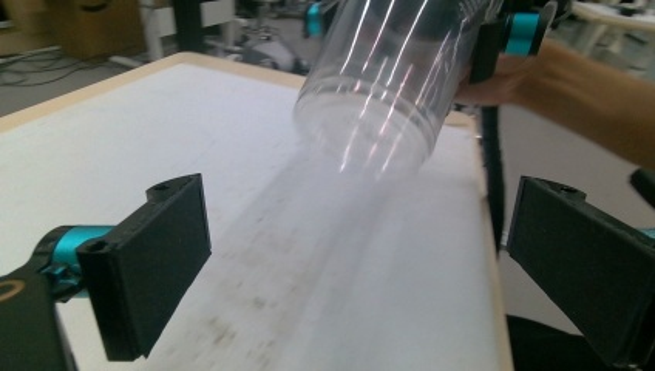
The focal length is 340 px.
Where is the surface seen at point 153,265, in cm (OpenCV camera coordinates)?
(-3.7, 1.7, 7.0)

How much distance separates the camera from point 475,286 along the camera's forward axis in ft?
0.881

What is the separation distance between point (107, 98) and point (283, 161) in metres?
0.269

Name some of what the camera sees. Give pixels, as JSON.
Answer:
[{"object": "cup", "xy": [379, 85]}]

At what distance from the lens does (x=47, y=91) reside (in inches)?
69.68

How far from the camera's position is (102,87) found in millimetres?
515

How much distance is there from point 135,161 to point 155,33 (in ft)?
6.440

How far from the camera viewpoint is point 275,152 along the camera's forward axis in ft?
1.285

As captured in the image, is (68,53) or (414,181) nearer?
(414,181)

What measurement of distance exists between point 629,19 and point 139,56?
339.3cm

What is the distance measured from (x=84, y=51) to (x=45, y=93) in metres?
0.481

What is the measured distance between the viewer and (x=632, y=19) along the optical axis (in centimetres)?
234.1

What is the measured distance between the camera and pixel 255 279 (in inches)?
9.77

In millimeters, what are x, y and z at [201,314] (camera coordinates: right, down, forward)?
(-83, 85, 220)

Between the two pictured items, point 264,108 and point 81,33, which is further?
point 81,33

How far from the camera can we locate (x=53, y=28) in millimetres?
2093

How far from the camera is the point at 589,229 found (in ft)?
0.236

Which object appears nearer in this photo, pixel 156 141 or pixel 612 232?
pixel 612 232
